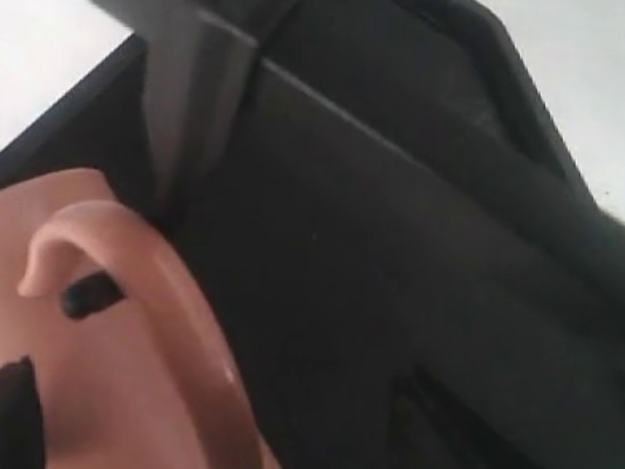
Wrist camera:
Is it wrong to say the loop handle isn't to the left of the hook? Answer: no
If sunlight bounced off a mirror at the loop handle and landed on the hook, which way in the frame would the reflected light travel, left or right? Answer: left
